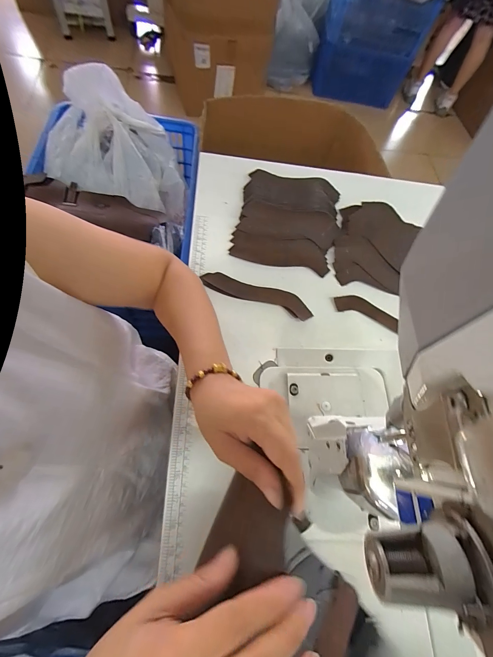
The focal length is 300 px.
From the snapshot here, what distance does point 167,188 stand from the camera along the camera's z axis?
2.732ft

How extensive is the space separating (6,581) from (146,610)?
133 mm

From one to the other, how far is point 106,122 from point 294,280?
676 mm

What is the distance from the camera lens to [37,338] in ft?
0.785

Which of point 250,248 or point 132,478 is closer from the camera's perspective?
point 132,478

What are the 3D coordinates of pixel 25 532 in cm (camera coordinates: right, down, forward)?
(-17.8, 16.4, 23.8)

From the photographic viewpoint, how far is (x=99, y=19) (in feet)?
5.593

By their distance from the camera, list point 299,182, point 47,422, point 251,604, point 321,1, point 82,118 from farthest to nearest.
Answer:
point 321,1 → point 82,118 → point 299,182 → point 47,422 → point 251,604

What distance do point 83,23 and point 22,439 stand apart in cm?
255.7

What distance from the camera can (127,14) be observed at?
1807 mm

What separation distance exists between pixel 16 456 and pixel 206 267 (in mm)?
337

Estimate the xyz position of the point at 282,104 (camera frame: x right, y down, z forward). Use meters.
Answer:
(0.111, -0.678, 0.897)

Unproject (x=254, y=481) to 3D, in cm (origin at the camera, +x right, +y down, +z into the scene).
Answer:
(0.6, 10.5, 20.3)

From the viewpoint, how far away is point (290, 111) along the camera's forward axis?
920mm

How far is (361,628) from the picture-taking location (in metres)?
0.305

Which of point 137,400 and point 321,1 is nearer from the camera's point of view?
point 137,400

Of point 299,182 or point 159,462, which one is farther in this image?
point 299,182

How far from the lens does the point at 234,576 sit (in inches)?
7.48

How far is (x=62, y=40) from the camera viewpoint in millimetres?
1800

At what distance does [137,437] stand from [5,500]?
19.4 centimetres

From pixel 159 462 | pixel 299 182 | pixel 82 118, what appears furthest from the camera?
pixel 82 118

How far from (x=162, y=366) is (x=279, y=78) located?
7.401ft

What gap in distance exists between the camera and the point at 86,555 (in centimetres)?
31.6
